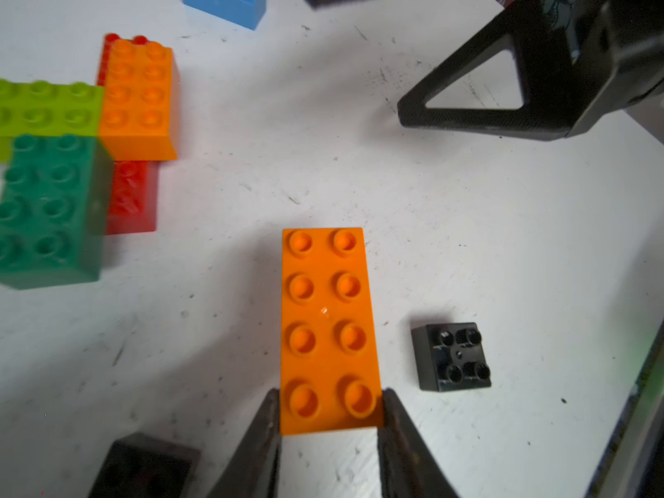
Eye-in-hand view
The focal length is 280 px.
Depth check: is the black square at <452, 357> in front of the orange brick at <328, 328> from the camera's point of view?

No

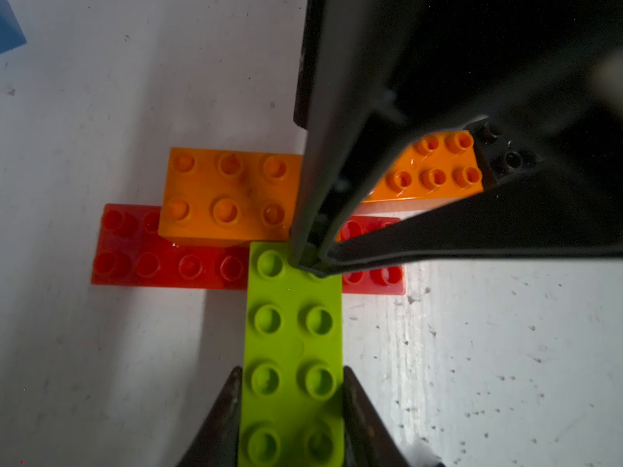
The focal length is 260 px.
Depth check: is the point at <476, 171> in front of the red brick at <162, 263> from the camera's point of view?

No

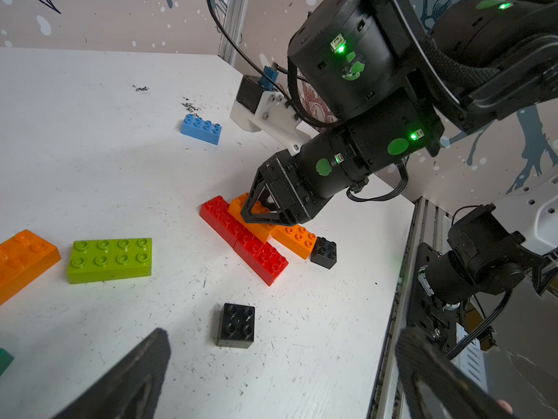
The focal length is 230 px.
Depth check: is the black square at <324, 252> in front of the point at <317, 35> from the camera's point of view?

No

